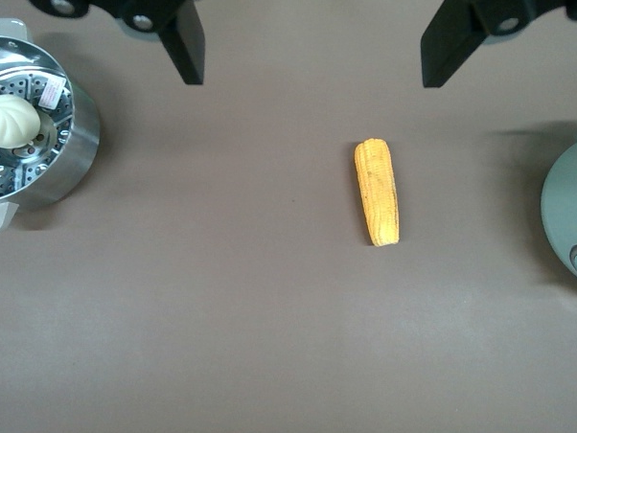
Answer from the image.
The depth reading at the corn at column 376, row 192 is 21 in.
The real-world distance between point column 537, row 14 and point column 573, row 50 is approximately 27 in.
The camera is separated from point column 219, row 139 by 22 in.
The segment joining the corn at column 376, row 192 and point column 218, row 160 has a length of 9 in.
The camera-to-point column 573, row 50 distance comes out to 24 in.
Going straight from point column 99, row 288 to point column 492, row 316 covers 22 in.
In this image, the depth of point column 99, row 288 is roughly 21 in.
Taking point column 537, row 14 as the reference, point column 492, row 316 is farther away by 17 in.
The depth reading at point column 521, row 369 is 21 in.
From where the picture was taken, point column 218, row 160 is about 22 in away.
